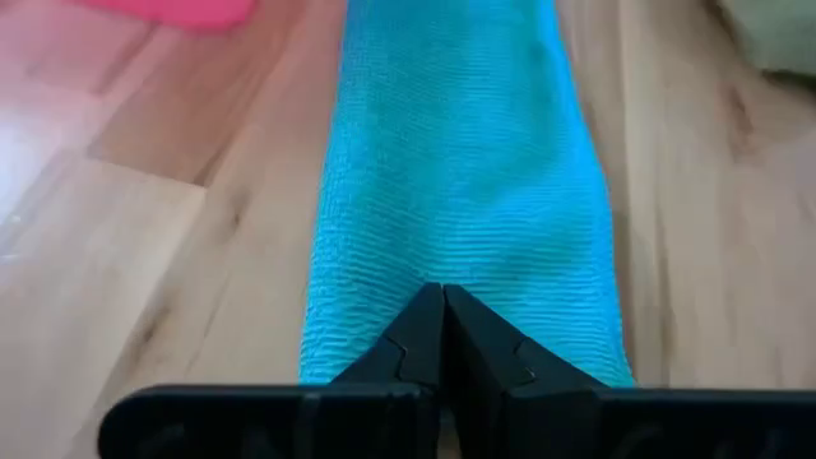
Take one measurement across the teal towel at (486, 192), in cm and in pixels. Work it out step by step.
Physical size: about 9.1 cm
Endpoints: (322, 191), (606, 193)
Apparent size = sqrt((606 - 322)^2 + (193 - 191)^2) = 284 px
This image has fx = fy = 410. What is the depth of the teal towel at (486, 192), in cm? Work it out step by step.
Distance from the camera = focal length * physical size / apparent size = 410 * 9.1 / 284 = 13.1 cm
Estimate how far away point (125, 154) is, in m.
0.121
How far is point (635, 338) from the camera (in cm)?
12.0
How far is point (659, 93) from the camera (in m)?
0.172
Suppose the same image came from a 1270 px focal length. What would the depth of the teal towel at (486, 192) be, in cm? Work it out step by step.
Distance from the camera = focal length * physical size / apparent size = 1270 * 9.1 / 284 = 40.7 cm
